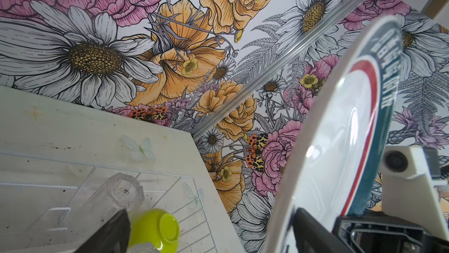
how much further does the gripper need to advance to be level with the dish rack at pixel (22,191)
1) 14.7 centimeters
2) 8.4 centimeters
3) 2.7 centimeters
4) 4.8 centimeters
1
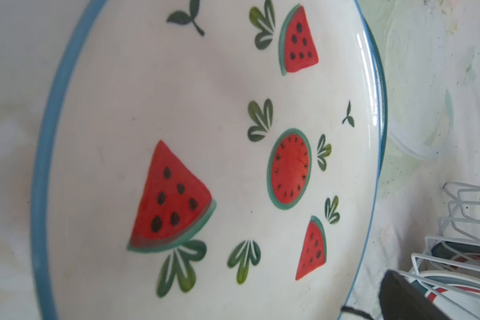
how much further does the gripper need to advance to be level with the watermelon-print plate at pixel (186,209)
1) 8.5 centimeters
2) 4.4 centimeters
2
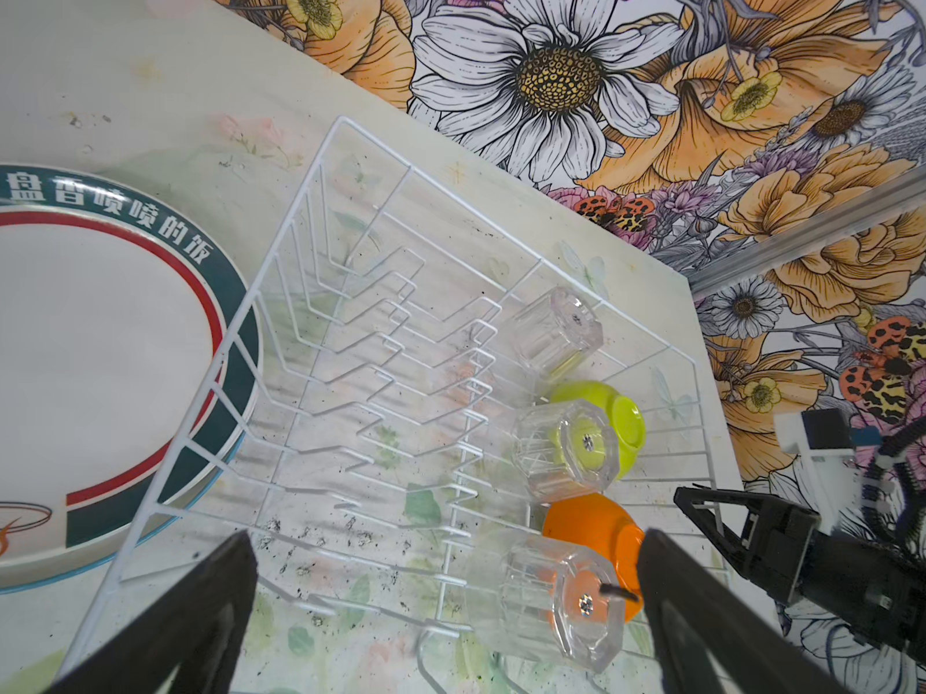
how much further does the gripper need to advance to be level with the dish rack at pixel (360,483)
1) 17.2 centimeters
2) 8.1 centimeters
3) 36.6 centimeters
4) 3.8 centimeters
1
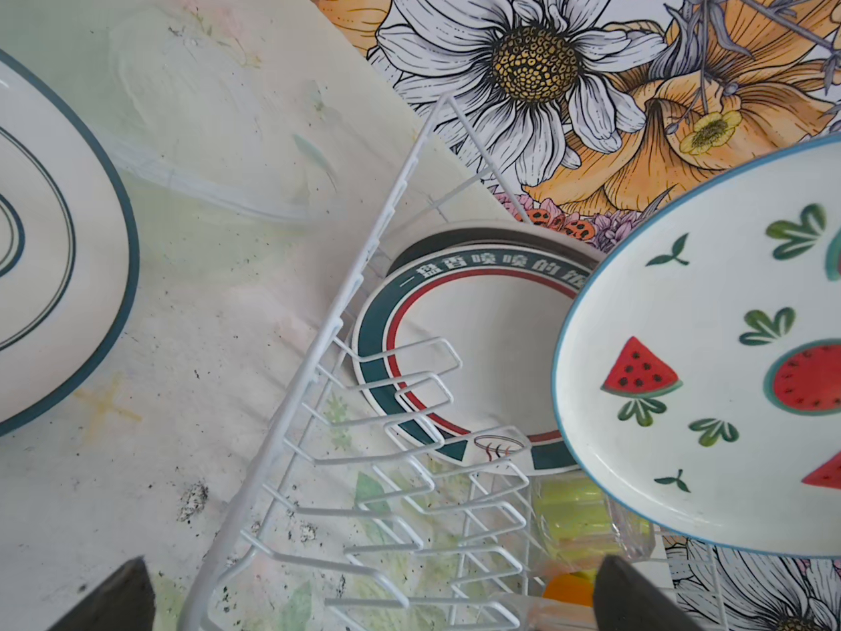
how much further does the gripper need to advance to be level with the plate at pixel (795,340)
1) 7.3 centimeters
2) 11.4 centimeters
2
